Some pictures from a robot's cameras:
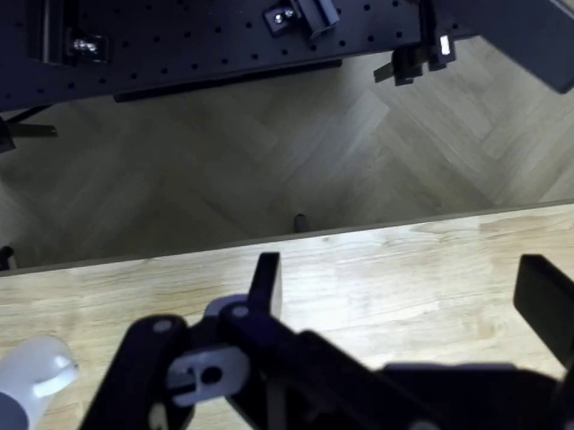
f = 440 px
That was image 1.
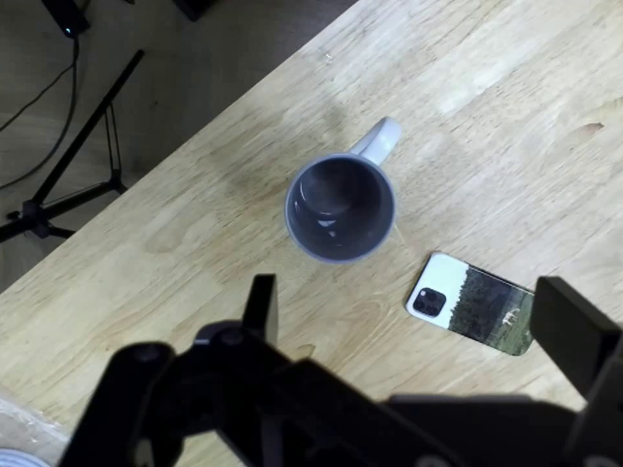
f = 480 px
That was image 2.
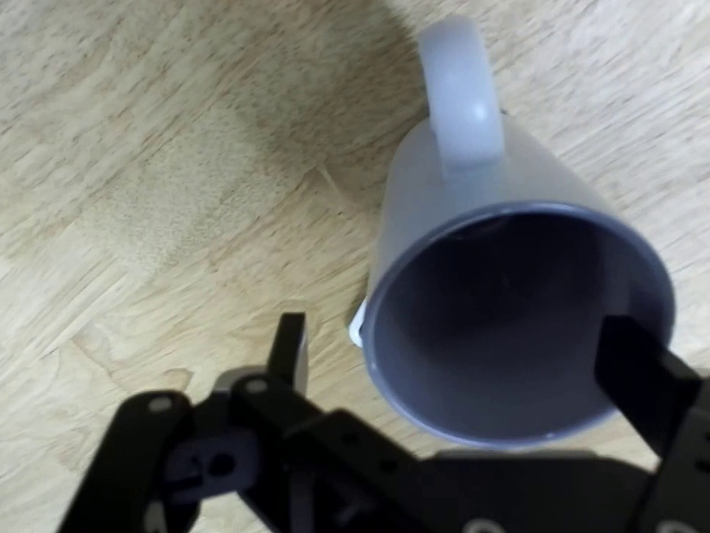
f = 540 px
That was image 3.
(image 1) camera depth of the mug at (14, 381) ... 1.6 ft
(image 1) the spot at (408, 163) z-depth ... 4.3 ft
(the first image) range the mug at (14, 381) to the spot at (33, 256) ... 3.0 ft
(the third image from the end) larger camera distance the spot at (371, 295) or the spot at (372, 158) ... the spot at (372, 158)
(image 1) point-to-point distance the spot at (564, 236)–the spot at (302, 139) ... 2.6 ft
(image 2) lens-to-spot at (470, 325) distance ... 1.7 ft
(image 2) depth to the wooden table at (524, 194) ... 1.6 ft
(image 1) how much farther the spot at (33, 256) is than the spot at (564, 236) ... 2.2 ft
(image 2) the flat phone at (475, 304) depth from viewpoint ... 1.7 ft
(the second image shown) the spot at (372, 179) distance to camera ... 1.3 ft
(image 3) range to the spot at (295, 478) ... 0.3 ft
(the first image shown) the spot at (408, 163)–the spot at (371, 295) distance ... 2.6 ft
